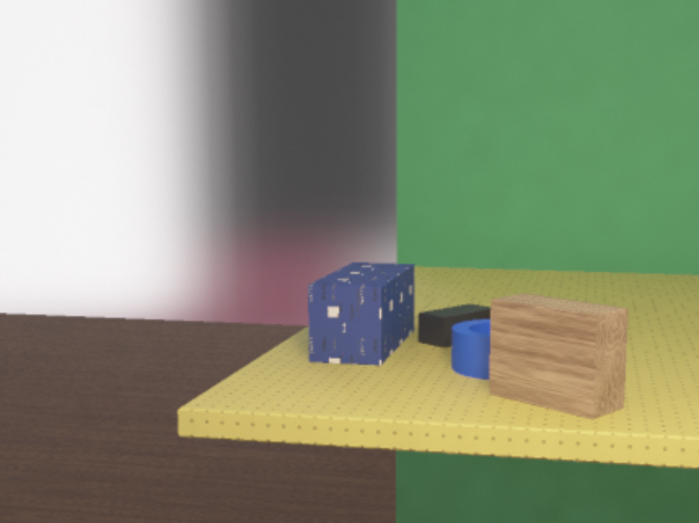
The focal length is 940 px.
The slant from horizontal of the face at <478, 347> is 90 deg.
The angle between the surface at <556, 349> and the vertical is 0 deg.
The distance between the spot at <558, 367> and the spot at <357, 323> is 285 mm.
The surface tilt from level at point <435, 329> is 90 deg.
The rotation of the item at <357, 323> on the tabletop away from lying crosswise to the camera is 75 deg.
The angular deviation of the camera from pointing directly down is 83 deg.
